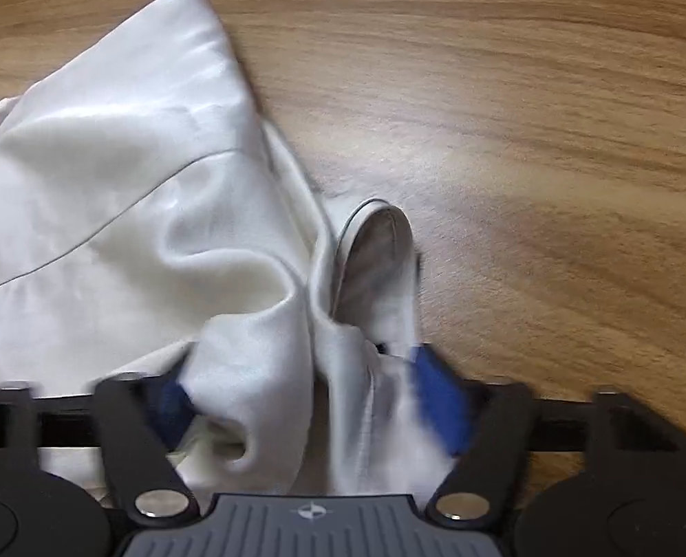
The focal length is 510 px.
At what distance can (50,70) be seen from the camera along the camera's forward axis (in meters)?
0.31

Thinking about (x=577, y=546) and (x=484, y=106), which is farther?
(x=484, y=106)

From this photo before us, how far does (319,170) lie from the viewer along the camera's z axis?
0.694 feet

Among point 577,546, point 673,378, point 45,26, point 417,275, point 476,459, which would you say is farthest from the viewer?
point 45,26

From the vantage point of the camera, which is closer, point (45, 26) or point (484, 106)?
point (484, 106)

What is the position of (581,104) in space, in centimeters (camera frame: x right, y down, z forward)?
(9.9, -6.9, 18.5)

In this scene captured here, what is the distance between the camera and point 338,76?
0.22 metres

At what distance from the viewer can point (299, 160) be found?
21.5 centimetres

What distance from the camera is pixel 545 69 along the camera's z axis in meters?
0.19

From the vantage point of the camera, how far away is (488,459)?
7.0cm

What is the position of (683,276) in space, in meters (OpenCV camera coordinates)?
(0.122, 0.002, 0.155)

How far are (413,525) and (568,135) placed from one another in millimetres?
173

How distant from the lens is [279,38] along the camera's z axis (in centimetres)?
24.2

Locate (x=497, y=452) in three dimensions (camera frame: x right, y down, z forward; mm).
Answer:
(23, 27, 72)

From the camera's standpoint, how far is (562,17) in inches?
7.84

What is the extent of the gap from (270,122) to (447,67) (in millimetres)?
83

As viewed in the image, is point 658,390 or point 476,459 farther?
point 658,390

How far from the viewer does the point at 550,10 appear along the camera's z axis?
0.662ft

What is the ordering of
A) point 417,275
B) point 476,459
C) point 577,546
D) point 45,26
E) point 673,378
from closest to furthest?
point 577,546
point 476,459
point 673,378
point 417,275
point 45,26

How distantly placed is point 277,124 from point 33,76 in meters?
0.24

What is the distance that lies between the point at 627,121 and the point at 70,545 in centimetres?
21.6

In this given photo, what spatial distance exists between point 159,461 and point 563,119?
188 millimetres

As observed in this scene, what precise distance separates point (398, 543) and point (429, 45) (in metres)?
0.21
